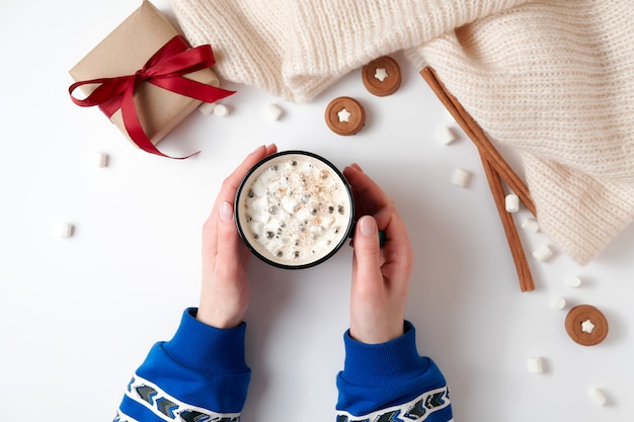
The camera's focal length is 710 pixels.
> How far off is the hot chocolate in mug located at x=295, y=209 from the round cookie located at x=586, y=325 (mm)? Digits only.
270
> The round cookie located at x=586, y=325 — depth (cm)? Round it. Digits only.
58
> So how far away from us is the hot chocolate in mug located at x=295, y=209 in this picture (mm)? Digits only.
498
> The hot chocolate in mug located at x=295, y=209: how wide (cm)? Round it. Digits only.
8
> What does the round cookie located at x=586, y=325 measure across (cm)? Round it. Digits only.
4
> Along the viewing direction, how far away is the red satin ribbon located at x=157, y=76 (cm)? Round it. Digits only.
55
